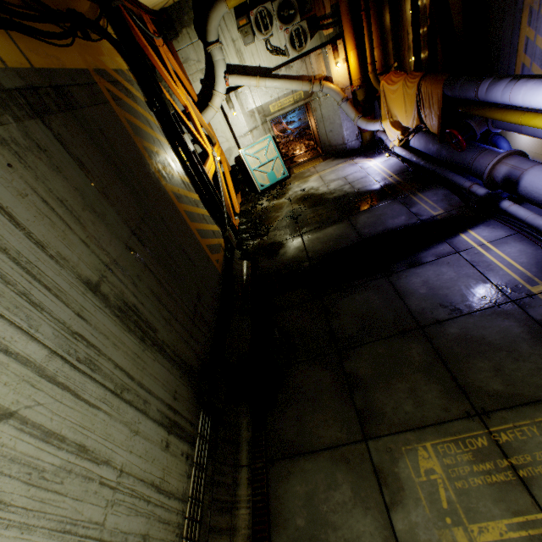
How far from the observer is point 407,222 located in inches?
279

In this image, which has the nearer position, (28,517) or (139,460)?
(28,517)

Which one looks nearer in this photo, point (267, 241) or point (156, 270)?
point (156, 270)

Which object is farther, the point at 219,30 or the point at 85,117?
the point at 219,30

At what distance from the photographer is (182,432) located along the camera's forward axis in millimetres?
3516

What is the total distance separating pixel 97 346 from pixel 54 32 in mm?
4269

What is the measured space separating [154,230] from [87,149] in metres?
1.41

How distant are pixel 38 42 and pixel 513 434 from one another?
7627mm

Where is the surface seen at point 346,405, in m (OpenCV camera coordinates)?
(1.19, 2.11, 4.26)

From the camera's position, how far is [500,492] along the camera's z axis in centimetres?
298

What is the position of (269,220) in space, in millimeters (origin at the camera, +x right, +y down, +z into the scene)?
(-48, -1899, 10211)

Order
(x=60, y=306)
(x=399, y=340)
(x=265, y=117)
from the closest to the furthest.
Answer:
(x=60, y=306) < (x=399, y=340) < (x=265, y=117)

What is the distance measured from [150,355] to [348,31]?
12.5 meters

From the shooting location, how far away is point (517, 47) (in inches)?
241

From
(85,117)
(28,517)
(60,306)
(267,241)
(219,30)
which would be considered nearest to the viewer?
(28,517)

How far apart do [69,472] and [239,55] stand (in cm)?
1311

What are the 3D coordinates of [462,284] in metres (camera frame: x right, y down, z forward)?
(3.61, 0.25, 5.10)

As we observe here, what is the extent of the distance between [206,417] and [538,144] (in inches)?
367

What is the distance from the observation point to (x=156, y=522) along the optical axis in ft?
8.89

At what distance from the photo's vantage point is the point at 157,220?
4.71 meters

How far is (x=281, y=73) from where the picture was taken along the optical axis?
10766 millimetres

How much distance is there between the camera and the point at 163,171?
5.64 m

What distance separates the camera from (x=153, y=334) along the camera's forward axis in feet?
11.9
